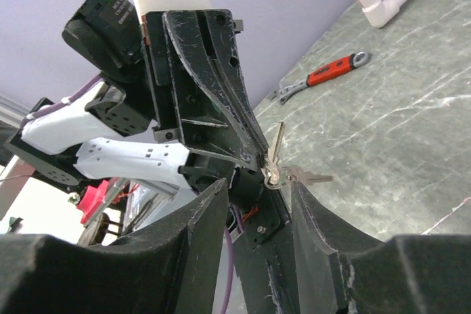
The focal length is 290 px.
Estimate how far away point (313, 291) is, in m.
0.069
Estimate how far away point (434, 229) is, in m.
0.300
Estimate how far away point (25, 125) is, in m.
0.424
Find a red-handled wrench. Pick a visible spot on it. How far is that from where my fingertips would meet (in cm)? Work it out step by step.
Where the fingertips would meet: pixel (258, 187), depth ≈ 14.9 cm
Red-handled wrench: pixel (349, 63), depth ≈ 52.9 cm
Ahead = object depth - fingertip depth = 52.9 - 14.9 = 38.0 cm
Right of the fingertips ≈ 15.0 cm
Down from the fingertips ≈ -17.6 cm
Straight-line distance = sqrt(ahead^2 + right^2 + down^2) = sqrt(38.0^2 + 15.0^2 + (-17.6)^2) = 44.5 cm
